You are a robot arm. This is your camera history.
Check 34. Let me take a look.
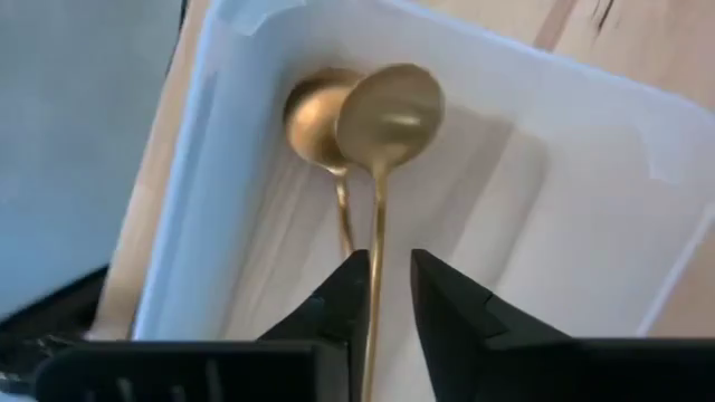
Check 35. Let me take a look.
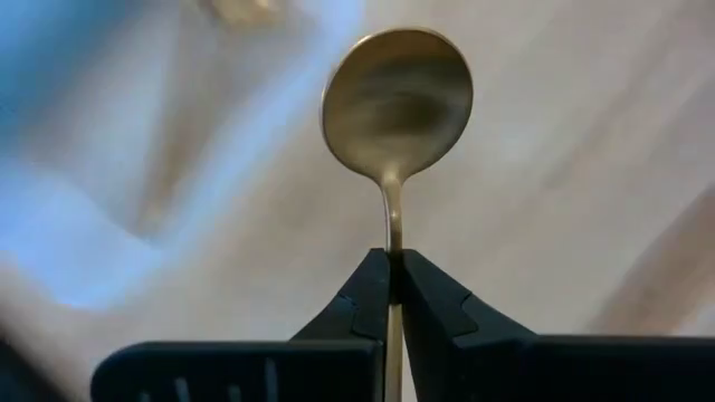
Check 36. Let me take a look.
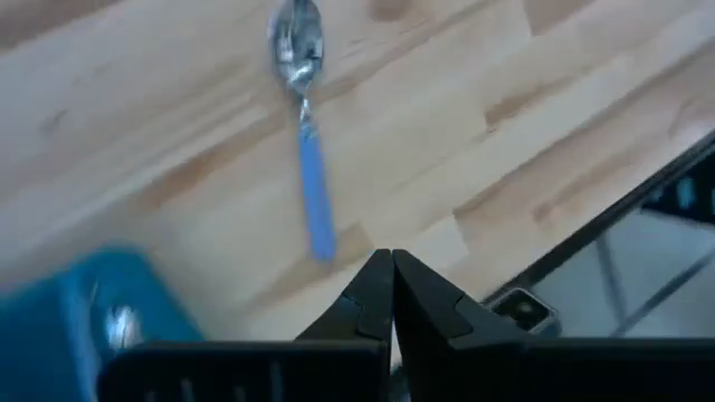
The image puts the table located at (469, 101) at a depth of twenty-seven centimetres.
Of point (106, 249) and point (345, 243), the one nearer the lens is point (106, 249).
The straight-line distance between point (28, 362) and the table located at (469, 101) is thirty-three centimetres.
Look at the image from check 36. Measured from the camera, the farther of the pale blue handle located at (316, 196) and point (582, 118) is point (582, 118).
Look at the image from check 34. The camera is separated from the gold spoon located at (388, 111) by thirteen centimetres.
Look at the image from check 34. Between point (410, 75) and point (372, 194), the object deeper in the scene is point (372, 194).
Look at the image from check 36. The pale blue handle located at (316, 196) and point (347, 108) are six centimetres apart.
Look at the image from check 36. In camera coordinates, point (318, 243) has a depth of twenty-six centimetres.
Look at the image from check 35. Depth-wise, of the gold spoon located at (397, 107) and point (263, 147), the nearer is the gold spoon located at (397, 107).
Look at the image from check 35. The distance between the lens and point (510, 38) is twenty-one centimetres.
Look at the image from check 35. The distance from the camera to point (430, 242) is twenty-one centimetres.
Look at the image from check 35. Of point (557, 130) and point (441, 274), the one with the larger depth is point (557, 130).
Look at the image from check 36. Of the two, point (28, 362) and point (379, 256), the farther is point (28, 362).
